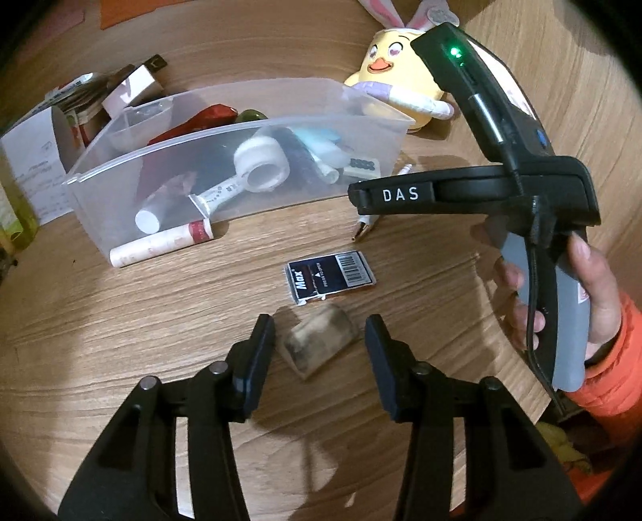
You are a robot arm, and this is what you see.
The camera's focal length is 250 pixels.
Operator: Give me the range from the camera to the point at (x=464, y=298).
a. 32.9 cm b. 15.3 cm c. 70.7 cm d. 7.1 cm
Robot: b
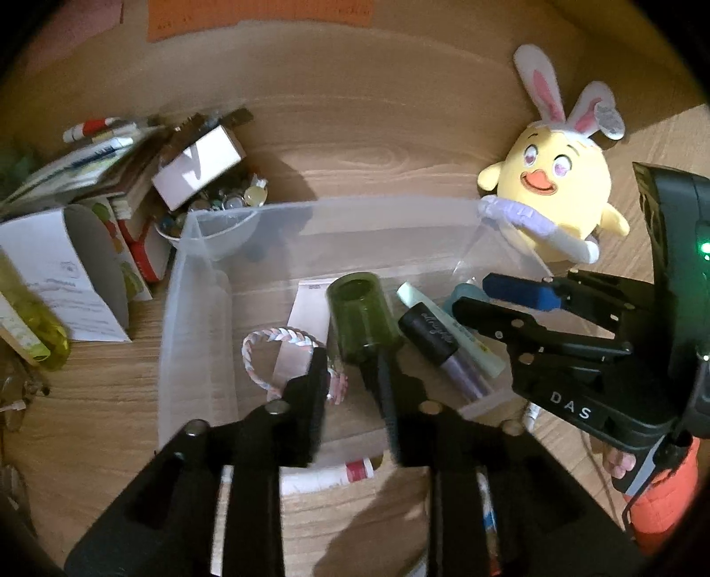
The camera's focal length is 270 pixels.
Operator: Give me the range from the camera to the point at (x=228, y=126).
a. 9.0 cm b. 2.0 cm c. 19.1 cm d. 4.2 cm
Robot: c
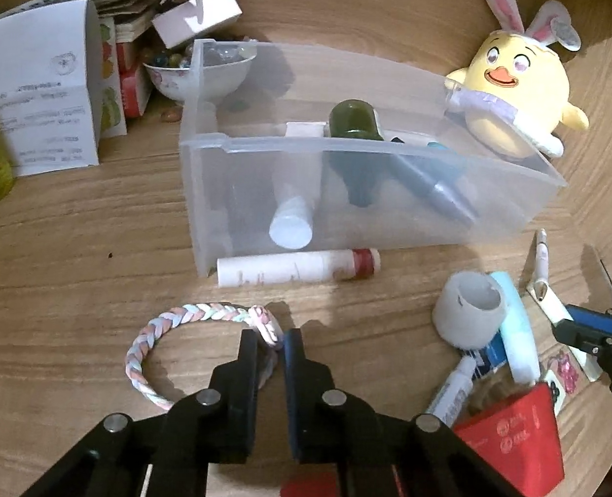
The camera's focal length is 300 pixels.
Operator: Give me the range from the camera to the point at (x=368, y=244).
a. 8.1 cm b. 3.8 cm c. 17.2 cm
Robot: c
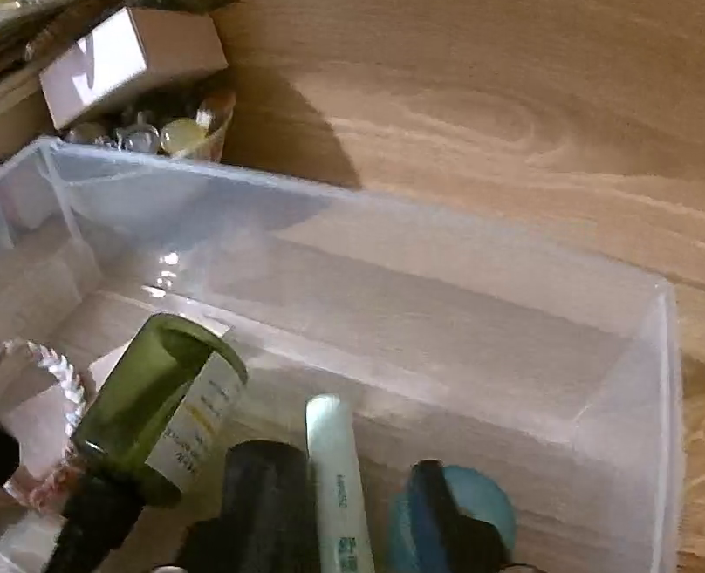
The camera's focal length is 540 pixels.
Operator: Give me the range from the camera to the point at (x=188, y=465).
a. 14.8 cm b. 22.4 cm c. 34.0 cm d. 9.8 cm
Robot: a
